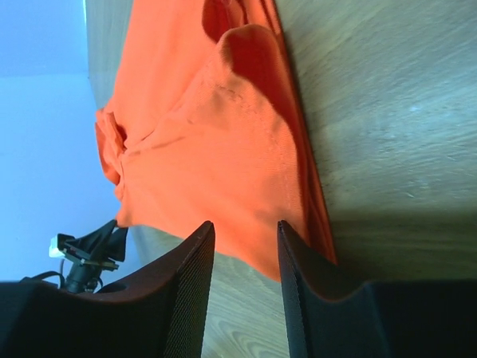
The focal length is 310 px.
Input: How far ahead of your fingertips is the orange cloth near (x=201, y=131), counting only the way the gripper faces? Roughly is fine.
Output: Estimated 6 centimetres.
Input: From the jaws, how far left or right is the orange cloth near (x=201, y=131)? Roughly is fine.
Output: Should be 3 centimetres to the left.
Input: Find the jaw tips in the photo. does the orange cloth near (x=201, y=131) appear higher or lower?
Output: The orange cloth near (x=201, y=131) is higher in the photo.
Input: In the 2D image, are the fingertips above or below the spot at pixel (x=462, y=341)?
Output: The fingertips appear above the spot at pixel (x=462, y=341) in the 2D image.
